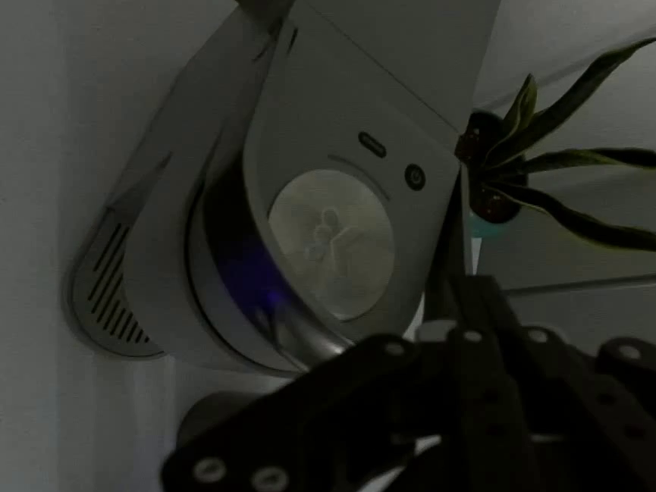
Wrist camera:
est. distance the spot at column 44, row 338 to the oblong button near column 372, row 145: 32.9 centimeters
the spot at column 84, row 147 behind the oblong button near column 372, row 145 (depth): 23.7 centimeters
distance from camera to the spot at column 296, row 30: 23.4 centimeters
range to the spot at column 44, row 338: 44.5 centimeters
